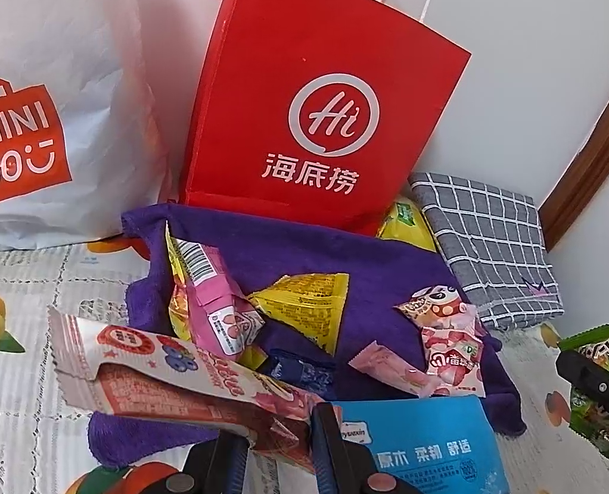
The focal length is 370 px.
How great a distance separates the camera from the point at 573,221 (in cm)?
62.2

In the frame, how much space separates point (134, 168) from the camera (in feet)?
0.944

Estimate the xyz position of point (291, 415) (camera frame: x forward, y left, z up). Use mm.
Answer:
(101, 3, -50)

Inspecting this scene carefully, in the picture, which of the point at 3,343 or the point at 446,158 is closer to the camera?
the point at 3,343

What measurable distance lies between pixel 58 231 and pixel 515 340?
56.1 centimetres

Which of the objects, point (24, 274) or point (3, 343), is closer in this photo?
point (3, 343)

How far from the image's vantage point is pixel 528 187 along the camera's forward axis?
24.24 inches

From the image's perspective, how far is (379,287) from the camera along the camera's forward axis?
395 mm

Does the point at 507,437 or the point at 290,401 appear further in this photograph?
the point at 507,437

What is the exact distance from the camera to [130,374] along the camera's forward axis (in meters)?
0.071

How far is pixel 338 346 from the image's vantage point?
309mm

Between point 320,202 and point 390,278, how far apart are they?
0.119 metres

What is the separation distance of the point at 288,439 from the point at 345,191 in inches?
12.03

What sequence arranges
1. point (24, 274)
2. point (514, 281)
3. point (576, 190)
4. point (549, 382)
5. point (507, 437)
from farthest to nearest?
point (576, 190)
point (514, 281)
point (549, 382)
point (507, 437)
point (24, 274)

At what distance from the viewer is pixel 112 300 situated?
262 millimetres

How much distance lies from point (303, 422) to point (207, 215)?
0.884 ft

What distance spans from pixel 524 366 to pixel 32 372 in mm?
532

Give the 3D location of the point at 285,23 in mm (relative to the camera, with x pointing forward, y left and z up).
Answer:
(251, 11, 179)

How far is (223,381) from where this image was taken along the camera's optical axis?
94 millimetres

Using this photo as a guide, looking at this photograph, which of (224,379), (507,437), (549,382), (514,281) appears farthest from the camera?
(514,281)

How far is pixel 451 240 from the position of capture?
0.441 metres

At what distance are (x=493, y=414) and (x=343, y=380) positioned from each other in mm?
155

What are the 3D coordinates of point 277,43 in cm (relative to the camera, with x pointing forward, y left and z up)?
(26.1, 1.7, 16.6)
